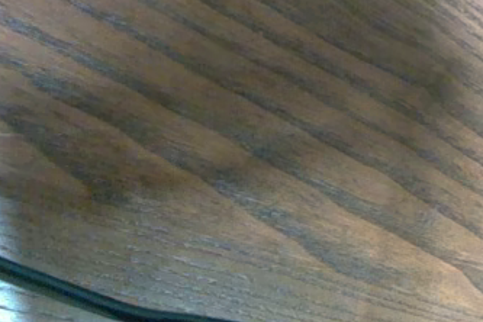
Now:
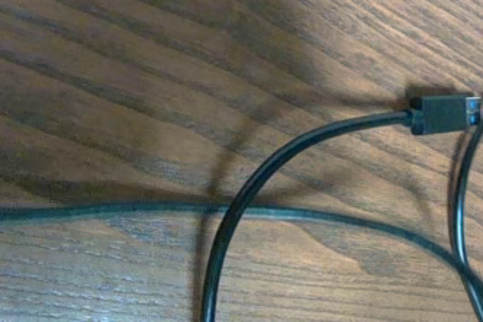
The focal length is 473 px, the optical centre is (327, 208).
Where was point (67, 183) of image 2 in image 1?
[284, 213]
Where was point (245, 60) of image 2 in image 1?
[437, 115]
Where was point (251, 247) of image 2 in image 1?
[420, 286]
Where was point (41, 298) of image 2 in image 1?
[249, 311]
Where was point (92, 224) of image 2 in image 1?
[297, 250]
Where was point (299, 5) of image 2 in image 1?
out of view
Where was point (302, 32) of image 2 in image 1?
out of view
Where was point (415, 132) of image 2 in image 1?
out of view
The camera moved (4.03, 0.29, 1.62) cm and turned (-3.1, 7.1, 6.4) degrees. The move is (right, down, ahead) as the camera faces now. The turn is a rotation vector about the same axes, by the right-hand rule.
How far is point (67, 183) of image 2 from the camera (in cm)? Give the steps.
In image 1: (284, 213)
Lens distortion: small
Corrected for the turn = (284, 213) rotated by (3.1, -7.1, -6.4) degrees = (223, 195)
Parallax in x = 223 − 67 = 156 px
Pixels from centre = 223 − 327 = -104 px
Depth = (focal length × move right − pixels from centre × move ahead) ÷ parallax = (473 × 4.03 − (-104) × 1.62) ÷ 156 = (1906.19 − (-168.48)) ÷ 156 = 2074.67 ÷ 156 = 13.3 cm
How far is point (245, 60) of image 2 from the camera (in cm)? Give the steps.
In image 1: (437, 115)
Lens distortion: small
Corrected for the turn = (437, 115) rotated by (3.1, -7.1, -6.4) degrees = (365, 82)
Parallax in x = 365 − 245 = 120 px
Pixels from centre = 365 − 327 = 38 px
Depth = (focal length × move right − pixels from centre × move ahead) ÷ parallax = (473 × 4.03 − 38 × 1.62) ÷ 120 = (1906.19 − 61.56) ÷ 120 = 1844.63 ÷ 120 = 15.4 cm
